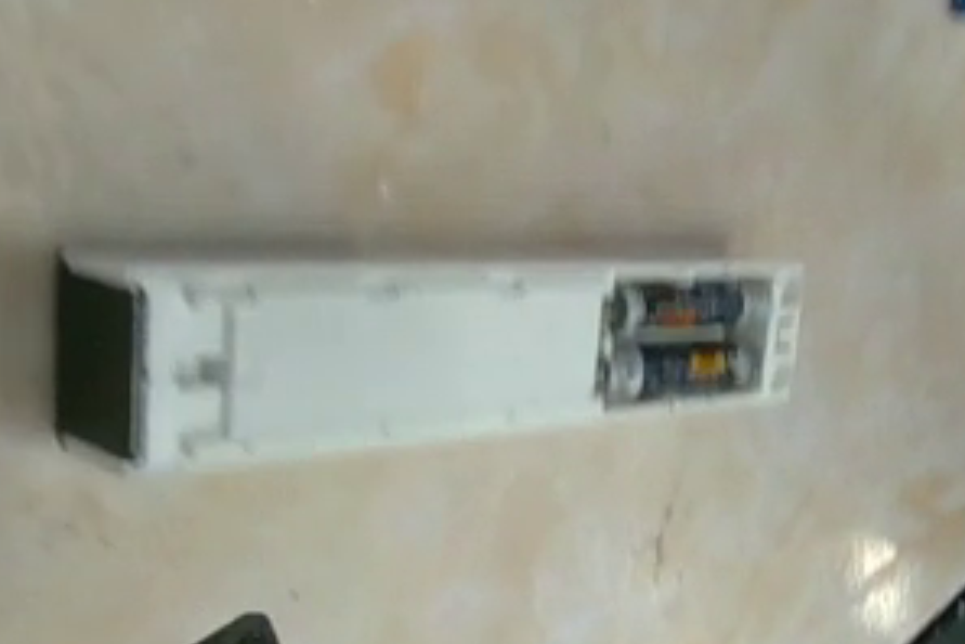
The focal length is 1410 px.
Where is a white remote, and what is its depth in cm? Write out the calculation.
Position in the image: (378, 362)
Edges: (425, 441), (427, 262)
Size in the image = √((427 − 425)² + (441 − 262)²) = 179 px
True size ≈ 2.9 cm
Distance = focal length × true size ÷ size in the image = 1410 × 2.9 ÷ 179 = 22.8 cm
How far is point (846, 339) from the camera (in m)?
0.352
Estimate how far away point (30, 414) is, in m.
0.203
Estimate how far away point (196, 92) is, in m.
0.210
